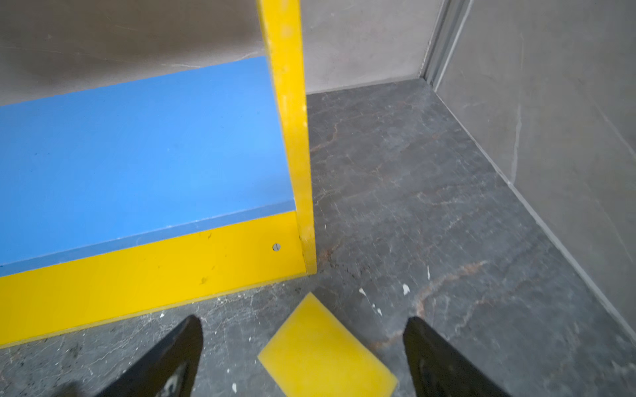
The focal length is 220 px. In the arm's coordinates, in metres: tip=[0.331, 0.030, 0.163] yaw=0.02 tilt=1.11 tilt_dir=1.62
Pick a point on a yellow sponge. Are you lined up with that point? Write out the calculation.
Yellow sponge: pixel (314, 359)
Spot straight below the gripper: (318, 355)
Error right in the image ≈ -0.003 m
Error up in the image ≈ -0.003 m
Image right, in the arm's axes = (cos(yaw), sin(yaw)) = (cos(0.02), sin(0.02)) = (1.000, 0.020)
Image up, in the arm's axes = (-sin(yaw), cos(yaw)) = (-0.020, 1.000)
Move = error right × image right + error up × image up = -0.003 × (1.000, 0.020) + (-0.003) × (-0.020, 1.000) = (-0.003, -0.003) m
New position = tip + move = (0.331, 0.030) + (-0.003, -0.003) = (0.328, 0.027) m
Length of the move = √((-0.003)² + (-0.003)²) = 0.004 m
Lined up (within 0.02 m)? 0.004 < 0.02, so yes
